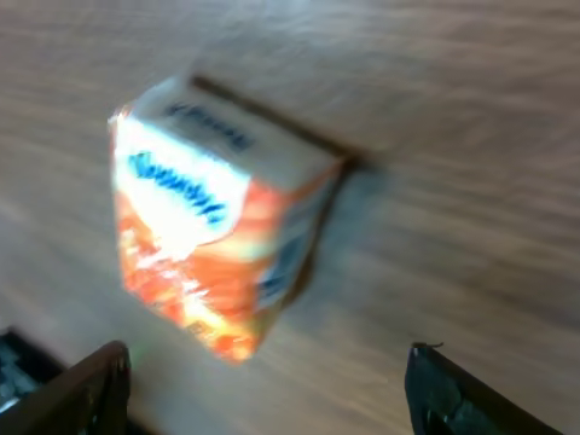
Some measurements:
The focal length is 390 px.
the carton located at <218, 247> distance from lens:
0.093m.
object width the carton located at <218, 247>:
0.067m.
